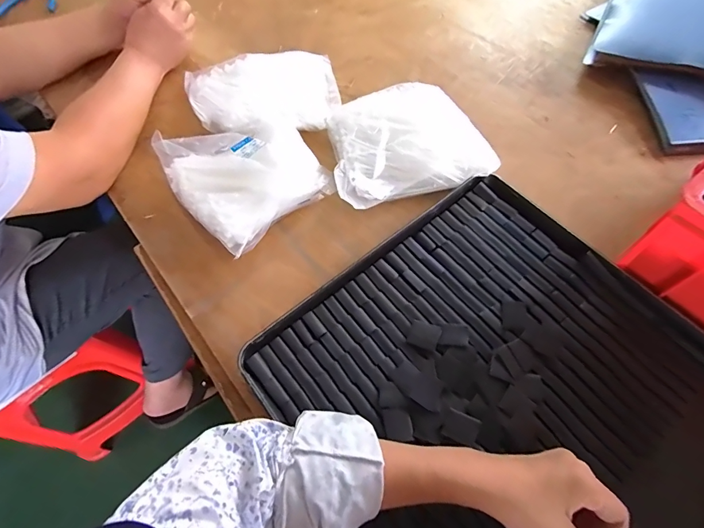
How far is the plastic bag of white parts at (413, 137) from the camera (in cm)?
53.2
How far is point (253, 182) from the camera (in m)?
0.499
